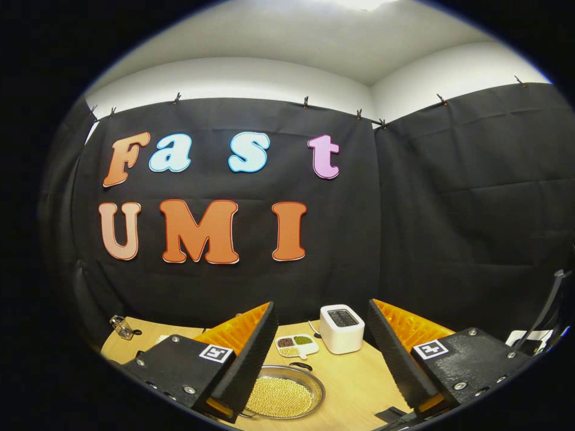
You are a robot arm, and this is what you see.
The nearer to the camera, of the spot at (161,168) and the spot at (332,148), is the spot at (161,168).
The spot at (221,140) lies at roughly 871 millimeters from the camera.
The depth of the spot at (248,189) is 876 millimeters.
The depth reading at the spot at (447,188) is 631 millimeters.
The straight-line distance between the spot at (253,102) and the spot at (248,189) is 618 millimeters.
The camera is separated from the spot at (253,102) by 936 millimeters.
